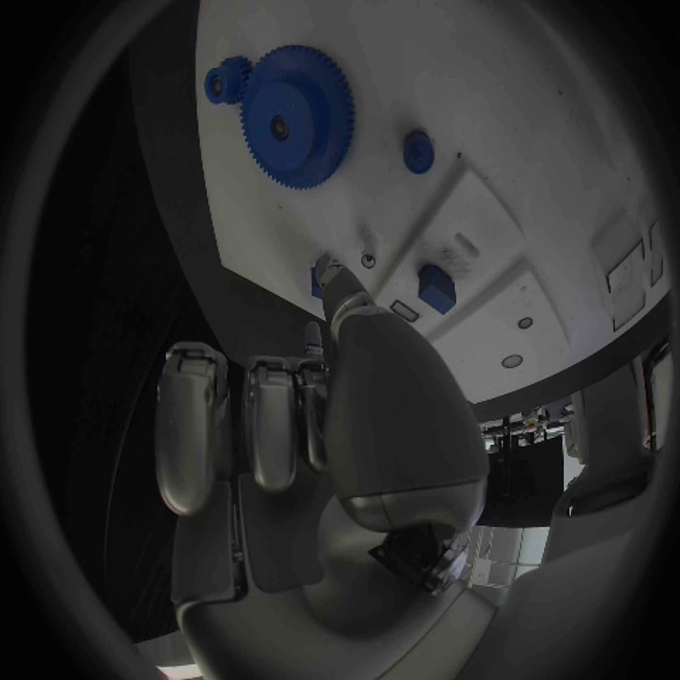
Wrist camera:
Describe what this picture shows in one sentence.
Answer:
A dim fisheye view shows a metallic robotic hand reaching toward a pale board that holds several blue parts.
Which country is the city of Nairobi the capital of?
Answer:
Kenya
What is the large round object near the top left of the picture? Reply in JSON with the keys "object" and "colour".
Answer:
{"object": "gear", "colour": "blue"}
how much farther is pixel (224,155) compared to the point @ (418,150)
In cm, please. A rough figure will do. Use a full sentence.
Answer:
The depth gap between the point @ (418,150) and the farther pixel (224,155) is 4 cm.
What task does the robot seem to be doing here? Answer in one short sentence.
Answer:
The robot seems to be handling small parts on a board, perhaps to assemble them.
